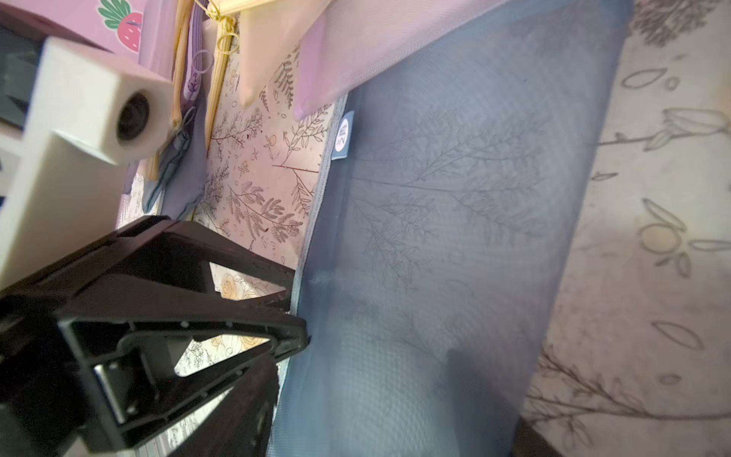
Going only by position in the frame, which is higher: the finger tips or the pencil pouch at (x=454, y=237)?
The pencil pouch at (x=454, y=237).
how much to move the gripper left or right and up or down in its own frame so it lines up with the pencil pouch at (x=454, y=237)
Right 38 mm, then up 37 mm.
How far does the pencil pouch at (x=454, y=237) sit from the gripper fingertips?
60 mm.
